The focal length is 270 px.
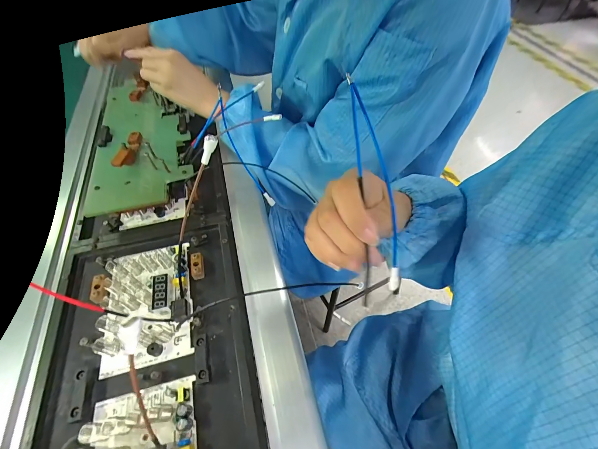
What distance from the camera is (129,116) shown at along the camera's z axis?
441 millimetres

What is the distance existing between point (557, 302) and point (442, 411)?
0.235 m

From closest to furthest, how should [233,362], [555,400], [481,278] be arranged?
[555,400] < [481,278] < [233,362]

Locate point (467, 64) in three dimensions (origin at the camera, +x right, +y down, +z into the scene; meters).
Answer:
(0.200, -0.190, 0.326)

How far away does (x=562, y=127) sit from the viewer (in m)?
0.192

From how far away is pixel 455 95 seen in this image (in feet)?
1.184

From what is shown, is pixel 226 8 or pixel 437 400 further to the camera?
pixel 226 8

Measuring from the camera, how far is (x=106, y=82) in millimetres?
560

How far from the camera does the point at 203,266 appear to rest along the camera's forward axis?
13.07 inches

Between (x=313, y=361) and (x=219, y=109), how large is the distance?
1.297 feet

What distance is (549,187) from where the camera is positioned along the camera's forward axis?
0.183 metres

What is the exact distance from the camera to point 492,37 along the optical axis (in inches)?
13.15

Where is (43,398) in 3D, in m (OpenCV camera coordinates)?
(-0.245, 0.167, 0.263)

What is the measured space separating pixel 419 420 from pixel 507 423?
0.563ft

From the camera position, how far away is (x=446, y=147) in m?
0.448

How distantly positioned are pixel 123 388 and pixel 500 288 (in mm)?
347

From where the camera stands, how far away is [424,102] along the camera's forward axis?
318 mm

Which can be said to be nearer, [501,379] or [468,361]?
[501,379]

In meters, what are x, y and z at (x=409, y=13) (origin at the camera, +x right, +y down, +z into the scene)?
(0.111, -0.214, 0.278)

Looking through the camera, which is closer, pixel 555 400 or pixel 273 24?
pixel 555 400

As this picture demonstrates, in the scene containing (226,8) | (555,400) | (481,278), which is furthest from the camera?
(226,8)

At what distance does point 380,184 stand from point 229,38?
20.45 inches

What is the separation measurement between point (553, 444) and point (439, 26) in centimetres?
34.8
